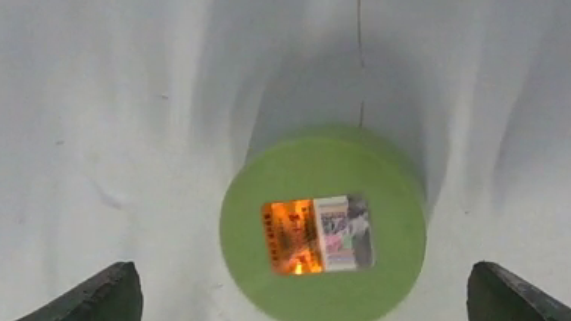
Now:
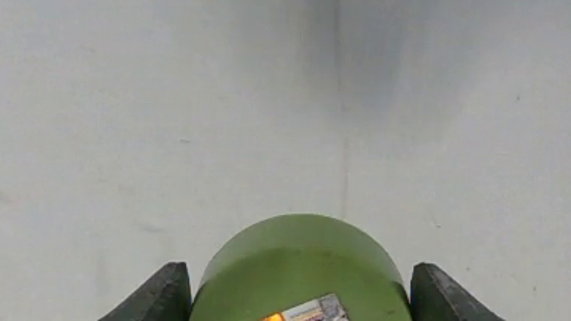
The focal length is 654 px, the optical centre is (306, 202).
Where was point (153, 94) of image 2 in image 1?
[130, 37]
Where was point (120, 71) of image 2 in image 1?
[90, 6]
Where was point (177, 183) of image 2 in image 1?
[153, 148]
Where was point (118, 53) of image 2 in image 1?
out of view
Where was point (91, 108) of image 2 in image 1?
[51, 50]
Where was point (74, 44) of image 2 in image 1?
out of view
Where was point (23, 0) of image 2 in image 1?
out of view
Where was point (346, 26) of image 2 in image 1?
out of view
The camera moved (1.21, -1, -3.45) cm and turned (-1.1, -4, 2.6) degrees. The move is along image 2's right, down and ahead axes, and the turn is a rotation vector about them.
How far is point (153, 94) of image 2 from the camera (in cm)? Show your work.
Match in image 1: (130, 37)
Lens distortion: small
Corrected for the turn = (130, 37) rotated by (1.1, 4, -2.6) degrees = (170, 33)
Disparity in y = 33 - 94 = -61 px
Pixels from centre = 33 - 202 = -169 px
Depth = (focal length * move down - pixels from centre * move ahead) / disparity = (654 * (-1) - (-169) * (-3.45)) / (-61) = (-654 - 583.05) / (-61) = -1237.05 / (-61) = 20.3 cm
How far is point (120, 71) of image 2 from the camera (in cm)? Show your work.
Match in image 1: (90, 6)
Lens distortion: small
Corrected for the turn = (90, 6) rotated by (1.1, 4, -2.6) degrees = (130, 5)
Disparity in y = 5 - 71 = -66 px
Pixels from centre = 5 - 202 = -197 px
Depth = (focal length * move down - pixels from centre * move ahead) / disparity = (654 * (-1) - (-197) * (-3.45)) / (-66) = (-654 - 679.65) / (-66) = -1333.65 / (-66) = 20.2 cm
